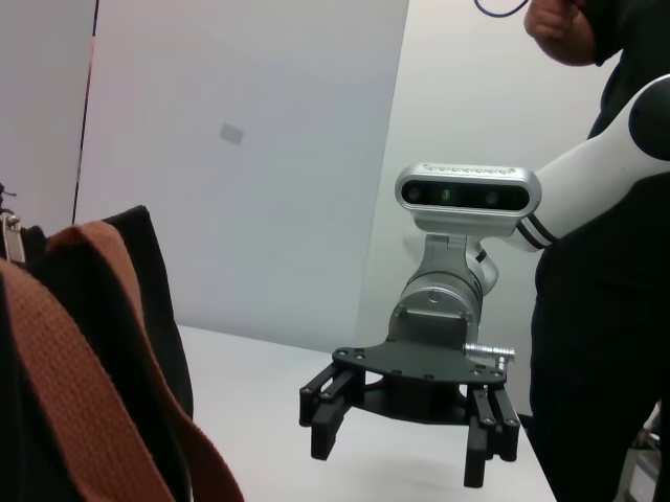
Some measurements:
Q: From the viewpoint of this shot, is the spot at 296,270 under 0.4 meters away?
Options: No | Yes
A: No
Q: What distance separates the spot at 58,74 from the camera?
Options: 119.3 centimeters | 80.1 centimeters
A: 80.1 centimeters
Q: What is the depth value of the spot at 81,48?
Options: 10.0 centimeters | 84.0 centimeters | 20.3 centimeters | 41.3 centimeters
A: 84.0 centimeters
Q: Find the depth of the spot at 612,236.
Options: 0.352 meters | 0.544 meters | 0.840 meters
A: 0.840 meters
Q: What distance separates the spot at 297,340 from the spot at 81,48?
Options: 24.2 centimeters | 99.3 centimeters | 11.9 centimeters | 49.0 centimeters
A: 49.0 centimeters
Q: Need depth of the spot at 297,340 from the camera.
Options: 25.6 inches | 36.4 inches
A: 36.4 inches
